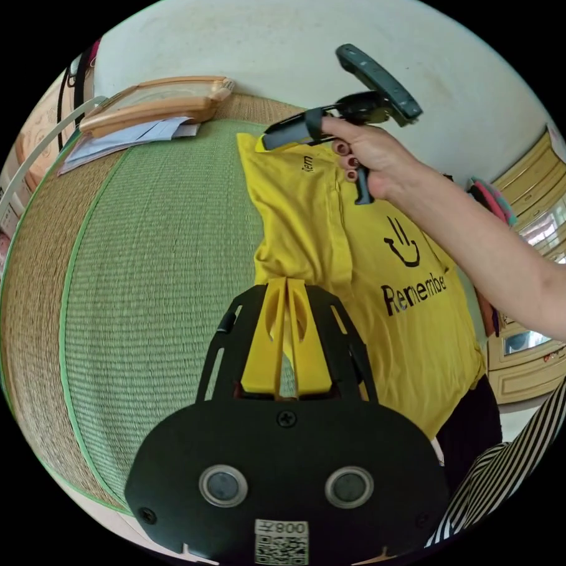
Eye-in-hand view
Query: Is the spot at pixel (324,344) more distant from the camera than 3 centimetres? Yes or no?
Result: Yes
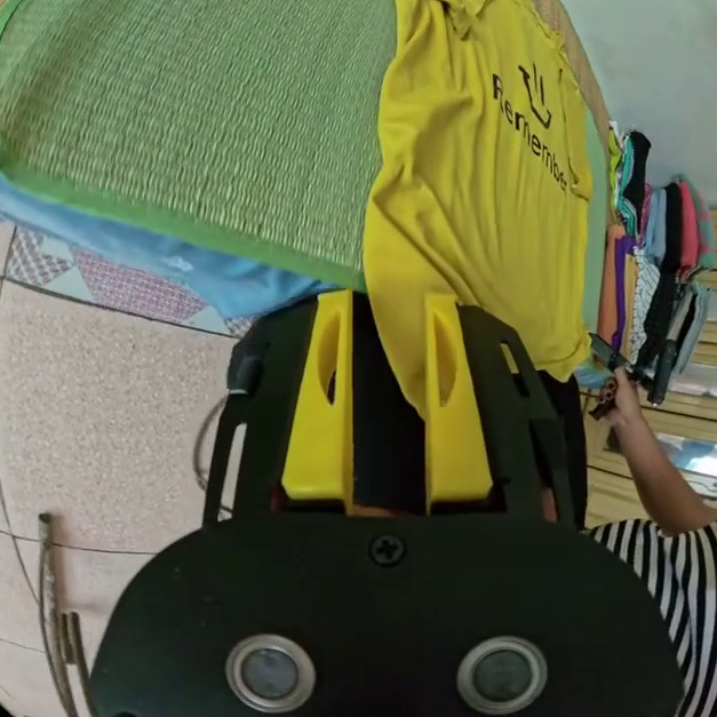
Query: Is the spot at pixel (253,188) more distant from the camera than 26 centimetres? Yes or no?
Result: No
